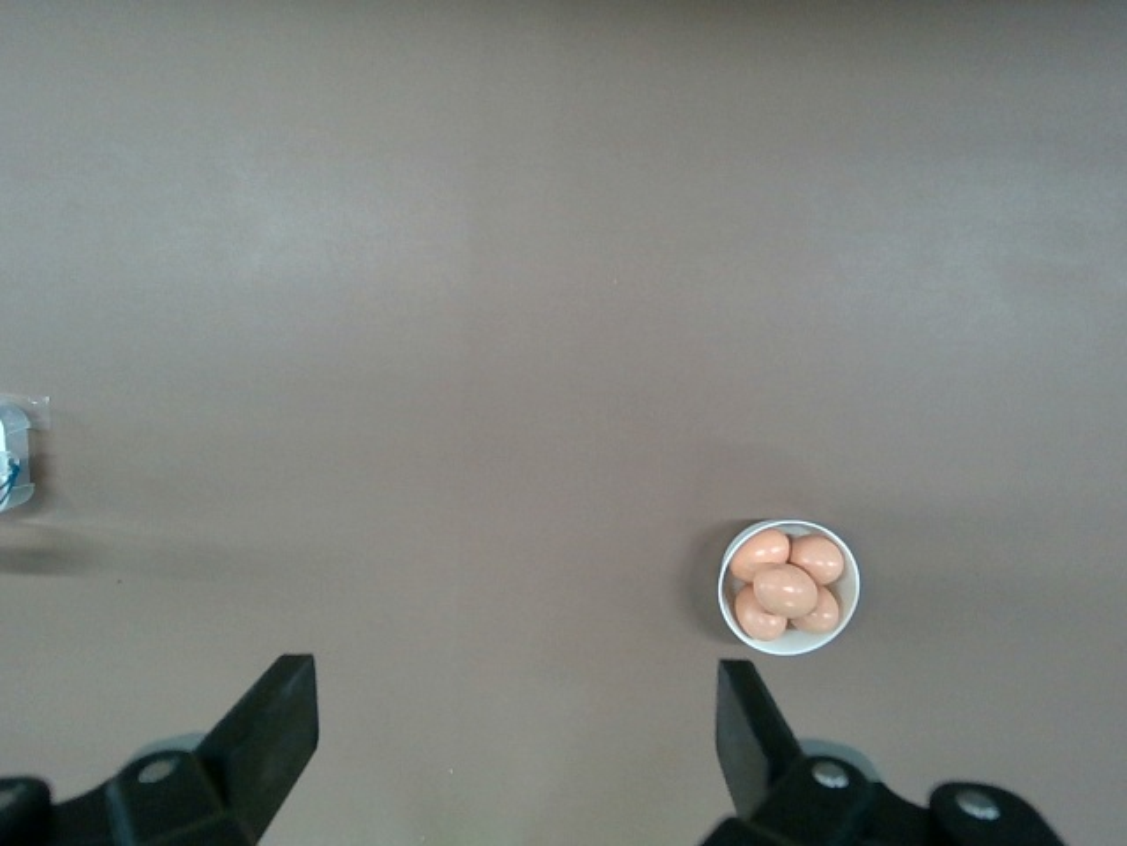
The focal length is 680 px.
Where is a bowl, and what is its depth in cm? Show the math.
Position in the image: (796, 642)
Opposite edges: (717, 587), (860, 587)
Size in pixels = 860 - 717 = 143 px
Physical size: about 11.8 cm
Distance from the camera = focal length * physical size / size in pixels = 680 * 11.8 / 143 = 56.1 cm
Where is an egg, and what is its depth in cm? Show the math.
Position in the image: (784, 586)
Opposite edges: (754, 591), (816, 591)
Size in pixels = 816 - 754 = 62 px
Physical size: about 4.9 cm
Distance from the camera = focal length * physical size / size in pixels = 680 * 4.9 / 62 = 53.7 cm
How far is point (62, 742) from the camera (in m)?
0.65
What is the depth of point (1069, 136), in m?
0.56
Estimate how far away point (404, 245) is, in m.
0.58
